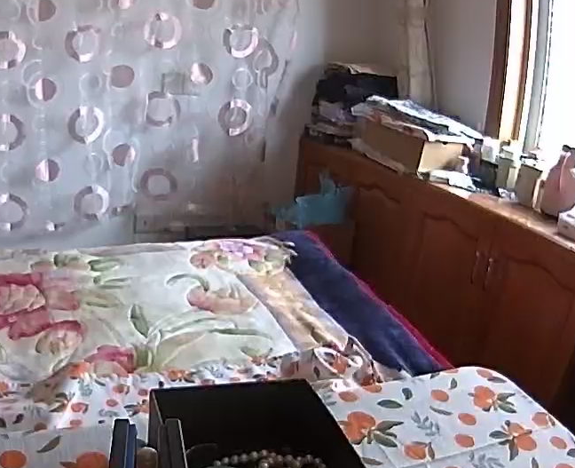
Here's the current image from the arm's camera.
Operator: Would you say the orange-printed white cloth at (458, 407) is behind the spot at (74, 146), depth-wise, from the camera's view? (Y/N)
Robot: N
